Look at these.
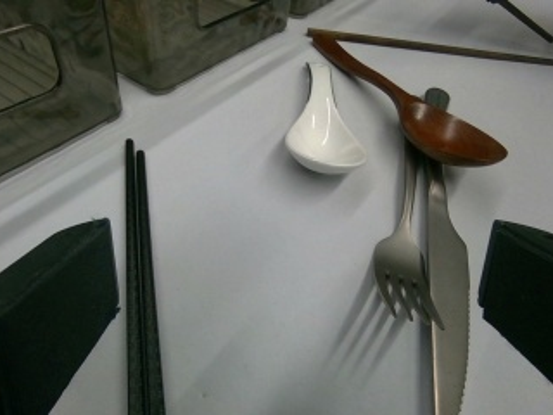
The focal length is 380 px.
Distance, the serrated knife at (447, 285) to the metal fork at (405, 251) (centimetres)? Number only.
2.3

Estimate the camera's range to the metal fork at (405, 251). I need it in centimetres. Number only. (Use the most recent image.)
17.5

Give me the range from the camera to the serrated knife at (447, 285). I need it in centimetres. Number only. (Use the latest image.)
16.4

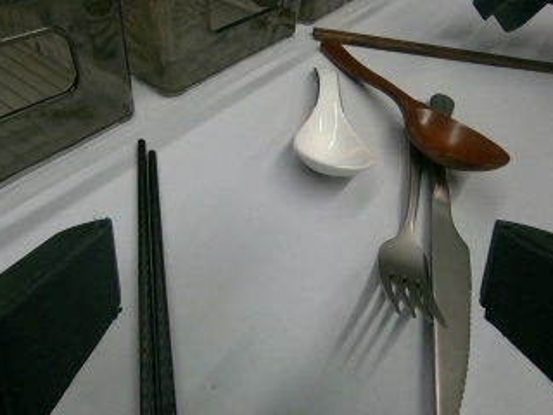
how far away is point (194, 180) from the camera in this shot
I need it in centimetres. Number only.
19.1

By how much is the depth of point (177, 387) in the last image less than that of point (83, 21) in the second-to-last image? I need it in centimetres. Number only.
4.0

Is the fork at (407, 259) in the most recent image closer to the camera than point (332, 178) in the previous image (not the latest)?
yes

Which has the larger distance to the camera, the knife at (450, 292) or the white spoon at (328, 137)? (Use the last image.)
white spoon

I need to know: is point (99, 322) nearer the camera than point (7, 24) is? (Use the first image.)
yes

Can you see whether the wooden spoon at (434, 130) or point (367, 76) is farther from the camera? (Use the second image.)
point (367, 76)

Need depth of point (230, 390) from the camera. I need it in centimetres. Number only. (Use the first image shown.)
12.5

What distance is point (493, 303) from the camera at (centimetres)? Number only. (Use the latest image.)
8.6

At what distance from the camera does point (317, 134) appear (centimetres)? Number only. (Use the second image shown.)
21.4

